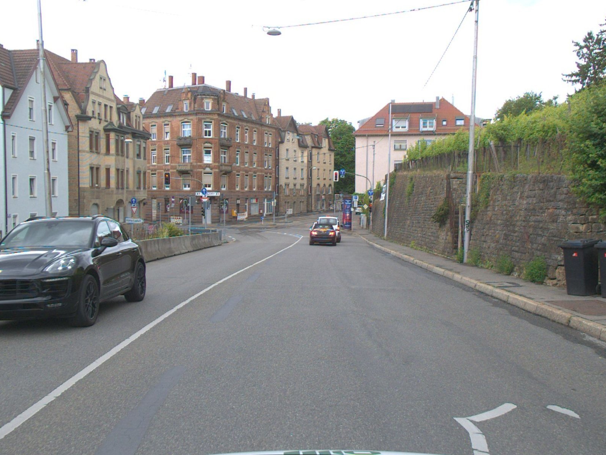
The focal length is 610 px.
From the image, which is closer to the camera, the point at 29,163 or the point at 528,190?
the point at 528,190

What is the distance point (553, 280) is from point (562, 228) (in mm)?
1171

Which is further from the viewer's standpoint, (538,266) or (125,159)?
(125,159)

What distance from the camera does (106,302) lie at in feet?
32.1

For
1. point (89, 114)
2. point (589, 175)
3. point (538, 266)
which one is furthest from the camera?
point (89, 114)

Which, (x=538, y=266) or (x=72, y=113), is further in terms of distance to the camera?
(x=72, y=113)

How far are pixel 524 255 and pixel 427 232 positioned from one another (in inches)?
563

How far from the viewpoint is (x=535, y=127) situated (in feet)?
79.3

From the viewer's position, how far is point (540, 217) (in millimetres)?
15532

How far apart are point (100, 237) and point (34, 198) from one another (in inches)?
1589

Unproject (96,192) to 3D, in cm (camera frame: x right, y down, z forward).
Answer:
(-2008, -329, 5936)

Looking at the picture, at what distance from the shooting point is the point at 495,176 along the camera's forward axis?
20.0 m

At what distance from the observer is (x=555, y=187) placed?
48.8 feet

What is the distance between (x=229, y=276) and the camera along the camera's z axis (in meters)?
16.3

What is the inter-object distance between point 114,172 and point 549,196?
5311 cm

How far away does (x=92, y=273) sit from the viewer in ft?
29.9

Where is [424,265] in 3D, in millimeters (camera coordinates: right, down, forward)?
(4365, 1309, 22128)

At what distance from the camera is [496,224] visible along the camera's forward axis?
1894cm

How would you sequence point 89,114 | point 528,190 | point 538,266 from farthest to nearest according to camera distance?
point 89,114
point 528,190
point 538,266

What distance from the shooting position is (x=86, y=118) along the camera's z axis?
186 ft

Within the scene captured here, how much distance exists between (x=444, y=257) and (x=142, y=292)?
1446 cm

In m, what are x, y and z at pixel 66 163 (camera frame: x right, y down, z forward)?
(-20.52, -5.26, 53.01)

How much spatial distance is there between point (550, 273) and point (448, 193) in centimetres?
1268
